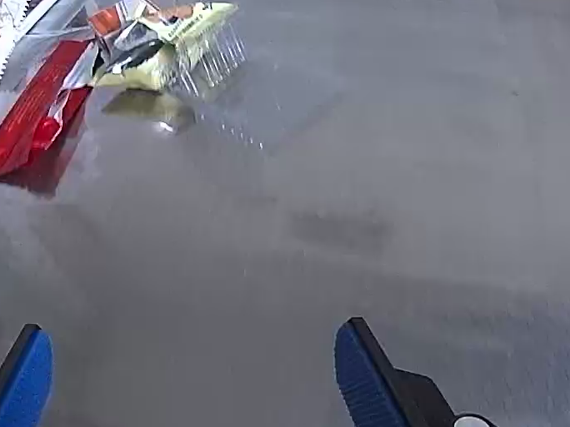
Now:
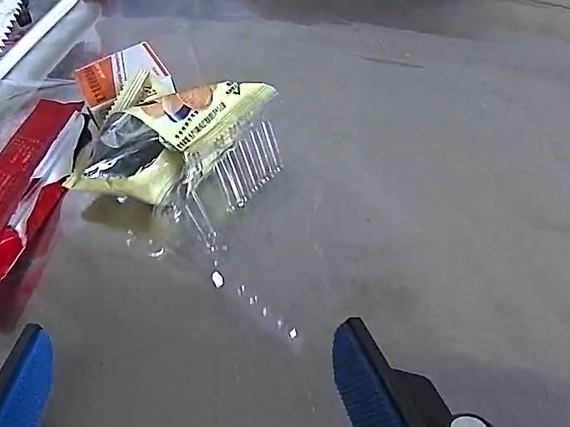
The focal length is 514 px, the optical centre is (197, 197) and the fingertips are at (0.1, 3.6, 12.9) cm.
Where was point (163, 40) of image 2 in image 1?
out of view
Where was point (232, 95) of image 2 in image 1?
[207, 10]
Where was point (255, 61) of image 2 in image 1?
[227, 0]
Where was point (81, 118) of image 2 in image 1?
[95, 46]
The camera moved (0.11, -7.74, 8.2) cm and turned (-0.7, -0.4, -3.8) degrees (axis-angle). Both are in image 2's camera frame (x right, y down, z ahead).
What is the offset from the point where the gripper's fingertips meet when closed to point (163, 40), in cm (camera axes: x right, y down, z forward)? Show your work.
Same point in image 1: out of view, so can't triangulate
Estimated depth ≈ 35.0 cm
Right of the camera ≈ -2.4 cm
Down from the camera ≈ -11.1 cm
From the fingertips = (right, down, depth) - fingertips = (-2.4, -11.1, 35.0) - (0.1, 3.6, 12.9) = (-2.5, -14.7, 22.1) cm
Between the fingers? no
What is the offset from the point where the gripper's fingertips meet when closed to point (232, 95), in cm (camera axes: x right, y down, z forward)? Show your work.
Same point in image 1: (207, 10)
Lens distortion: too large to triangulate
Estimated depth ≈ 23.6 cm
Right of the camera = (x - centre x) × depth / focal length = (232 - 197) × 23.6 / 514 = 1.6 cm
Down from the camera = (y - centre y) × depth / focal length = (95 - 197) × 23.6 / 514 = -4.7 cm
From the fingertips = (right, down, depth) - fingertips = (1.6, -4.7, 23.6) - (0.1, 3.6, 12.9) = (1.5, -8.3, 10.7) cm
Between the fingers? no
